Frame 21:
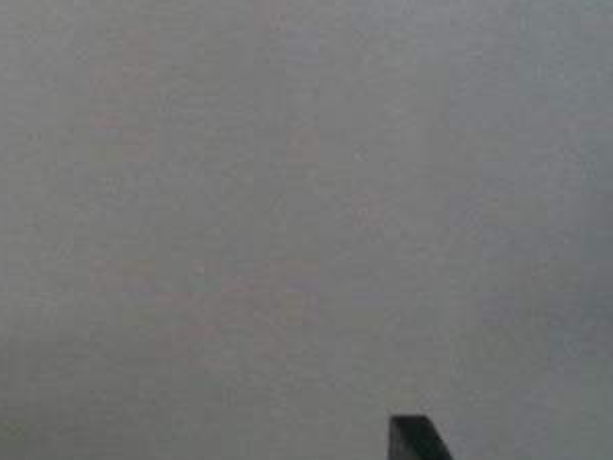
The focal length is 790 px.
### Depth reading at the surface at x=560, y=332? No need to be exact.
approximately 561 mm

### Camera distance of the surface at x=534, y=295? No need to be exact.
approximately 554 mm

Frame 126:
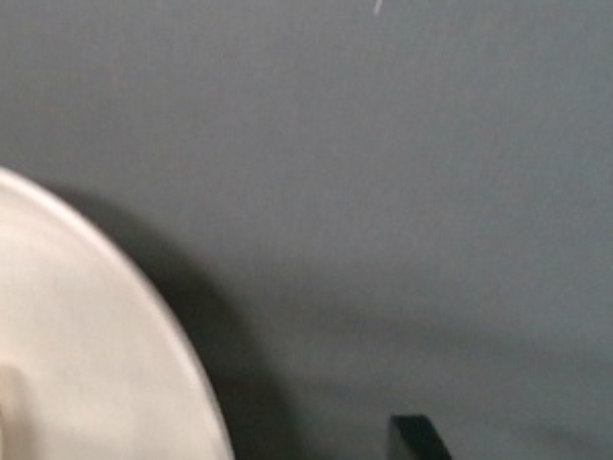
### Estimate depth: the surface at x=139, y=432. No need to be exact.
approximately 225 mm

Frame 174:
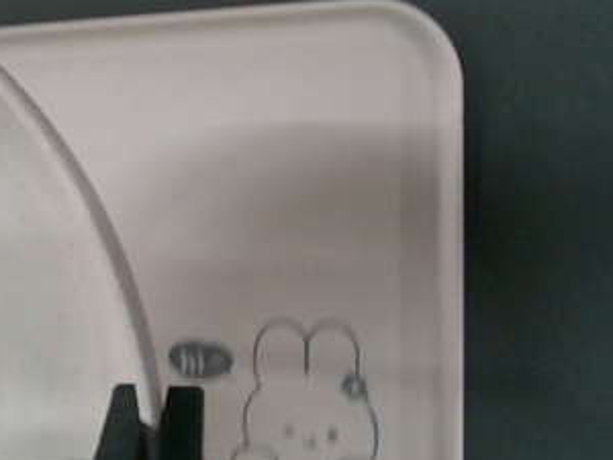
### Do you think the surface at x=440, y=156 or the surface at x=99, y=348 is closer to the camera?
the surface at x=99, y=348

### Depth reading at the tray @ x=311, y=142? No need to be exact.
approximately 314 mm

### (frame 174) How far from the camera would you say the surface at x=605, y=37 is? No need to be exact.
approximately 292 mm

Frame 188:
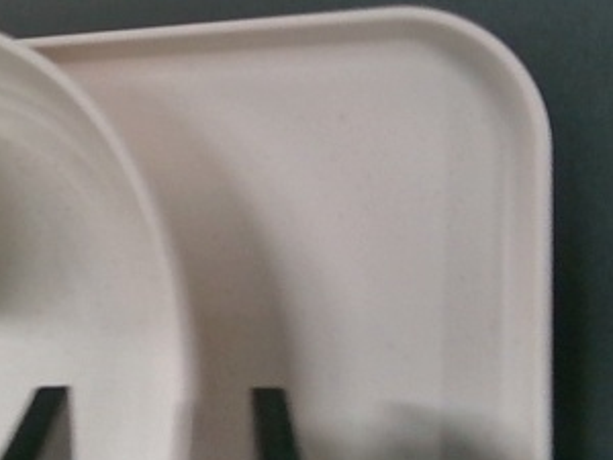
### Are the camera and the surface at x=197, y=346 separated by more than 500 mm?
nope

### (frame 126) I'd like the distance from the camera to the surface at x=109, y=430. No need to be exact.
approximately 231 mm

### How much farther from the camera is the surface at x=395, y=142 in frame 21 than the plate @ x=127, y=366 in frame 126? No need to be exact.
302 mm

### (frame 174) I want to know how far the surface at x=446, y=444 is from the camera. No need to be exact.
approximately 306 mm

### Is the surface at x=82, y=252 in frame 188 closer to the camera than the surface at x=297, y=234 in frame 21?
yep

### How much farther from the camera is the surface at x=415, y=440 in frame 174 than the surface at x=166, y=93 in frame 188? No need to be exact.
91 mm

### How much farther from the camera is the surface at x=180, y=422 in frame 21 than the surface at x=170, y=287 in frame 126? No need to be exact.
315 mm

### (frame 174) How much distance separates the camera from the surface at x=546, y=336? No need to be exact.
approximately 301 mm

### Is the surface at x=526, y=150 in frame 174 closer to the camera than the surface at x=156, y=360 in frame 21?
yep

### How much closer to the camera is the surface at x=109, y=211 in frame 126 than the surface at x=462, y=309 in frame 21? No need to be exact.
321 mm

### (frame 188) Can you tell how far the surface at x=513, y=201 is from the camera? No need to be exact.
approximately 189 mm

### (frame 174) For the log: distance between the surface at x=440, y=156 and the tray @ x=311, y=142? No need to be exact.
approximately 49 mm

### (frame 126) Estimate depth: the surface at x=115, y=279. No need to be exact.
approximately 208 mm

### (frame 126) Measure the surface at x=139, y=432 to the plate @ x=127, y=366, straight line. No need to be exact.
approximately 20 mm

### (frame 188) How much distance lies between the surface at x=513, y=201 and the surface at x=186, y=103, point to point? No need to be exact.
approximately 88 mm

